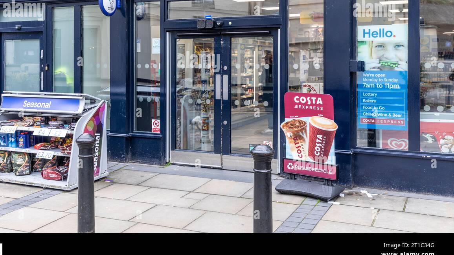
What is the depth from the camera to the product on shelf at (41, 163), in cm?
759.2
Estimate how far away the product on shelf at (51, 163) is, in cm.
728.1
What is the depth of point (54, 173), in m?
7.086
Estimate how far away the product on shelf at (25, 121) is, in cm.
743.8
